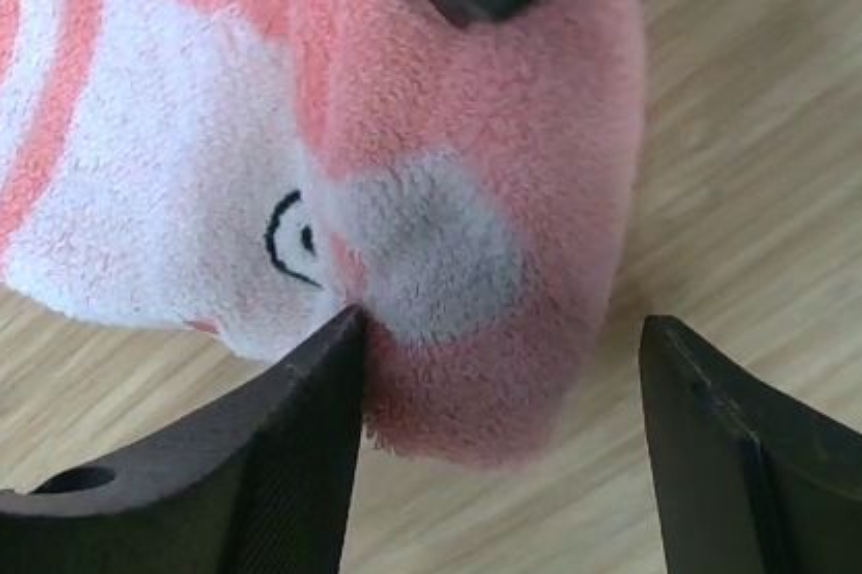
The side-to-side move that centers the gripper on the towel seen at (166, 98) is 63 mm left.
